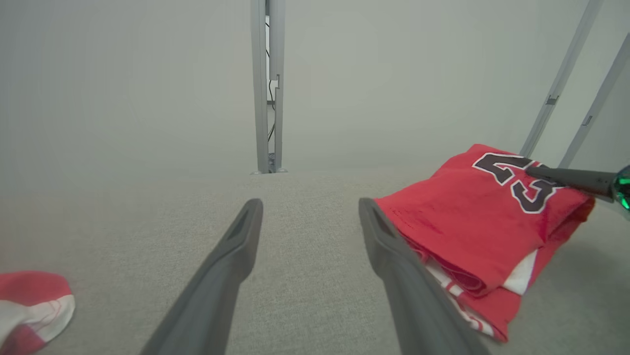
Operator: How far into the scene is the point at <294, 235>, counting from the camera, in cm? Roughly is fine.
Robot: 26cm
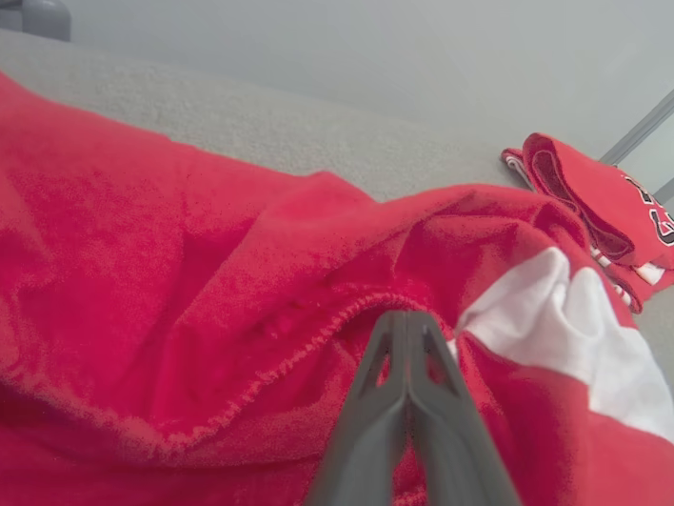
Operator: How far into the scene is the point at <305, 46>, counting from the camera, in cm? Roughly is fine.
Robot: 59cm
